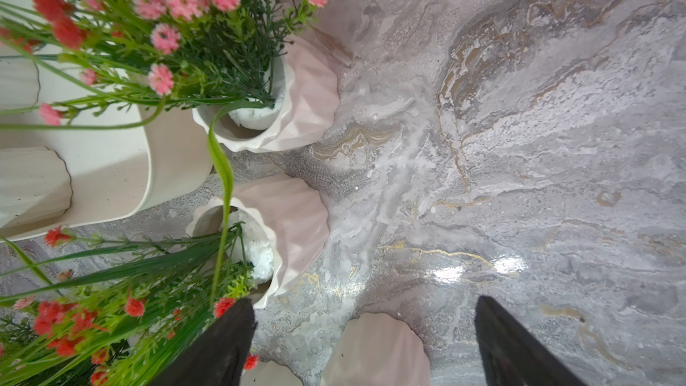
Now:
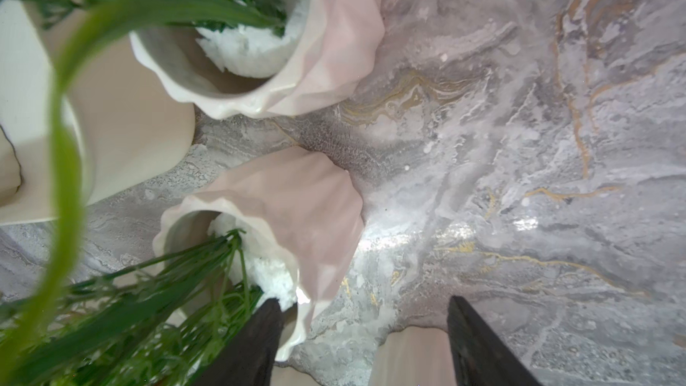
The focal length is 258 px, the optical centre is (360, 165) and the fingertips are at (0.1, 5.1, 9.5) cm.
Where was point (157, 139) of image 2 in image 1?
[190, 168]
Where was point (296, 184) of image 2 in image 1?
[280, 193]
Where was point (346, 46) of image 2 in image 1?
[306, 114]
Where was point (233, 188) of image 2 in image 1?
[240, 194]
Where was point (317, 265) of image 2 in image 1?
[287, 243]
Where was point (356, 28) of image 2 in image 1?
[311, 104]
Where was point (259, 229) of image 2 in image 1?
[254, 215]
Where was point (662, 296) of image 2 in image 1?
[527, 275]
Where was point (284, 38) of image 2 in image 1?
[274, 109]
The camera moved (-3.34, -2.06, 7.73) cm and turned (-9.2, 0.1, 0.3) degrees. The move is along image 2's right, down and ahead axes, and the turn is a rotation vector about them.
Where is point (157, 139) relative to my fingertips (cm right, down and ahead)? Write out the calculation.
Same point in image 1: (190, 168)
Lens distortion: small
With the camera's turn undone = (190, 168) rotated by (9.2, -0.1, -0.3) degrees = (187, 127)
Disparity in x = 187 - 157 = 30 px
Pixels from centre = 187 - 360 = -173 px
Depth = (focal length * move right - pixels from centre * move ahead) / disparity = (258 * (-3.34) - (-173) * 7.73) / 30 = (-861.72 - (-1337.29)) / 30 = 475.57 / 30 = 15.9 cm
Right of the camera = (x - centre x) * depth / focal length = (157 - 360) * 15.9 / 258 = -12.5 cm
Down from the camera = (y - centre y) * depth / focal length = (139 - 165) * 15.9 / 258 = -1.6 cm
Offset = (right, down, depth) - fingertips = (-12.5, -1.6, 15.9) - (0.1, 5.1, 9.5) = (-12.6, -6.7, 6.4) cm
If I closed now, would that point be between the fingertips? no
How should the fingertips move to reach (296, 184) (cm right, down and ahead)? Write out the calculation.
Same point in image 1: (280, 193)
Lens distortion: small
With the camera's turn undone = (280, 193) rotated by (9.2, -0.1, -0.3) degrees = (280, 152)
Disparity in y = 152 - 184 = -32 px
Pixels from centre = 152 - 165 = -13 px
Depth = (focal length * move down - pixels from centre * move ahead) / disparity = (258 * (-2.06) - (-13) * 7.73) / (-32) = (-531.48 - (-100.49)) / (-32) = -430.99 / (-32) = 13.5 cm
Right of the camera = (x - centre x) * depth / focal length = (296 - 360) * 13.5 / 258 = -3.3 cm
Down from the camera = (y - centre y) * depth / focal length = (184 - 165) * 13.5 / 258 = 1.0 cm
Offset = (right, down, depth) - fingertips = (-3.3, 1.0, 13.5) - (0.1, 5.1, 9.5) = (-3.4, -4.1, 4.0) cm
If I closed now, would that point be between the fingertips? no
